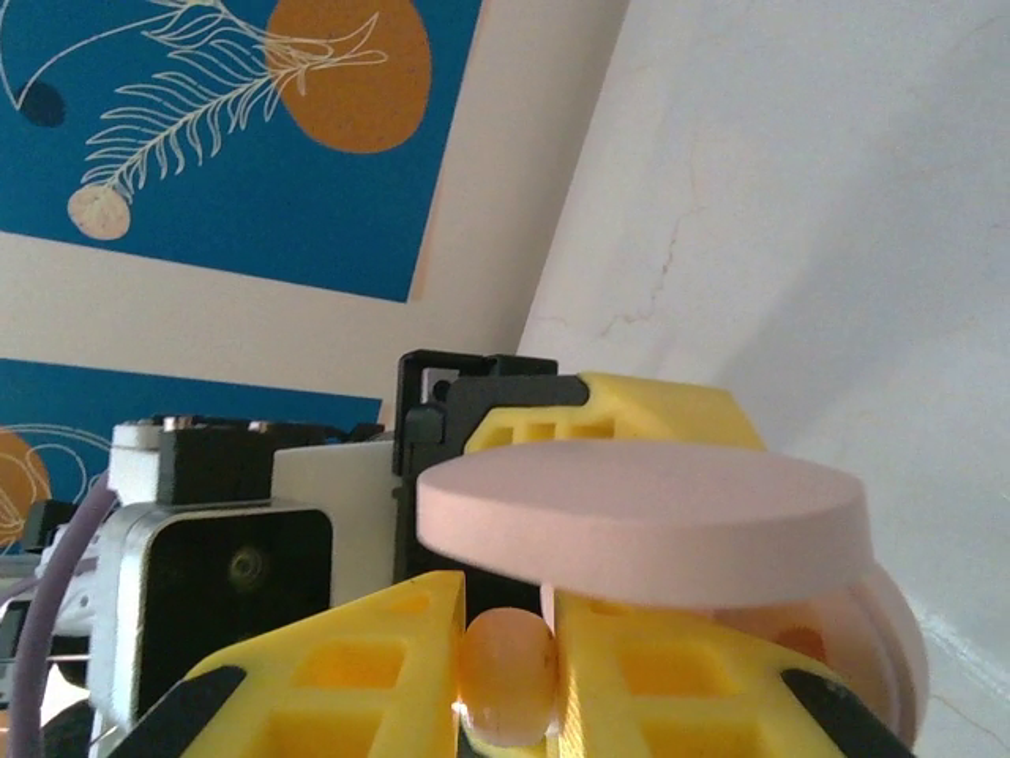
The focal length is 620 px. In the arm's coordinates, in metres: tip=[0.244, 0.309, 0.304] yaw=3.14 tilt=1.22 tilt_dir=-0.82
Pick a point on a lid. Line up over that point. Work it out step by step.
Lid: pixel (671, 525)
Where the gripper would land: (510, 600)
Error right in the picture: about 0.044 m
Error up in the picture: about 0.009 m
Picture right, in the arm's axes = (cos(yaw), sin(yaw)) = (cos(3.14), sin(3.14)) = (-1.000, 0.002)
Picture up, in the arm's axes = (-sin(yaw), cos(yaw)) = (-0.002, -1.000)
Move = error right * picture right + error up * picture up = 0.044 * (-1.000, 0.002) + 0.009 * (-0.002, -1.000) = (-0.044, -0.009) m
New position = tip + move = (0.244, 0.309) + (-0.044, -0.009) = (0.200, 0.300) m
Length of the move = sqrt((-0.044)^2 + (-0.009)^2) = 0.045 m
Lined up before the move (within 0.02 m)? 0.045 >= 0.02, so no
